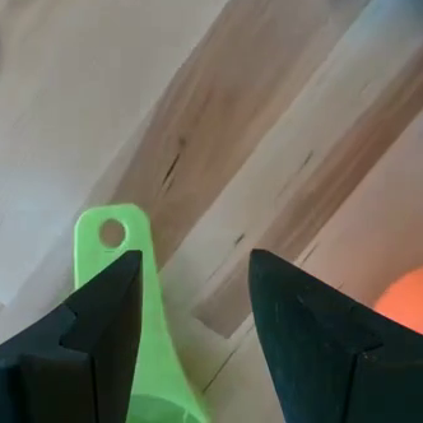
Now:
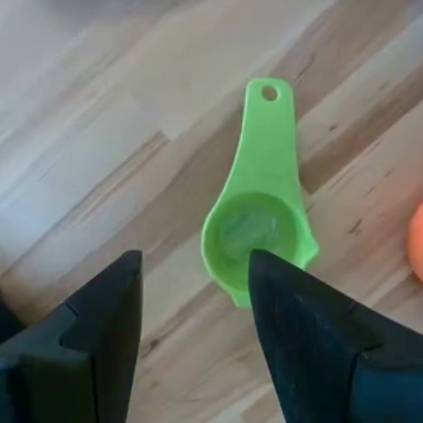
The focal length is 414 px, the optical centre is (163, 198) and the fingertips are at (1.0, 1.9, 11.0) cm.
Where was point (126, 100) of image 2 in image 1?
out of view
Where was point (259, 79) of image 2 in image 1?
[95, 209]
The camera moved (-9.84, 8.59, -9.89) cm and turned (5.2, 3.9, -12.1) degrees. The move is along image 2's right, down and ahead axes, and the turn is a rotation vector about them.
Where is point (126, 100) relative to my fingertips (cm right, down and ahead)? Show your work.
Same point in image 1: out of view, so can't triangulate
Depth ~ 27.2 cm
Right of the camera = (x - centre x) * depth / focal length = (126 - 163) * 27.2 / 414 = -2.4 cm
Down from the camera = (y - centre y) * depth / focal length = (100 - 198) * 27.2 / 414 = -6.4 cm
From the fingertips = (right, down, depth) - fingertips = (-2.4, -6.4, 27.2) - (1.0, 1.9, 11.0) = (-3.4, -8.3, 16.2) cm
Between the fingers? no
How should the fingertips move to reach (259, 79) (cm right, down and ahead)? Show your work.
Same point in image 1: (95, 209)
Lens distortion: small
Without the rotation = (95, 209) rotated by (-5.2, -3.9, 12.1) degrees = (61, 229)
Parallax in x = 61 - 259 = -198 px
Pixels from centre = 61 - 163 = -102 px
Depth = (focal length * move right - pixels from centre * move ahead) / parallax = (414 * (-9.84) - (-102) * (-9.89)) / (-198) = (-4073.76 - 1008.78) / (-198) = -5082.54 / (-198) = 25.7 cm
Right of the camera = (x - centre x) * depth / focal length = (259 - 163) * 25.7 / 414 = 6.0 cm
Down from the camera = (y - centre y) * depth / focal length = (79 - 198) * 25.7 / 414 = -7.4 cm
From the fingertips = (right, down, depth) - fingertips = (6.0, -7.4, 25.7) - (1.0, 1.9, 11.0) = (5.0, -9.3, 14.7) cm
Between the fingers? no
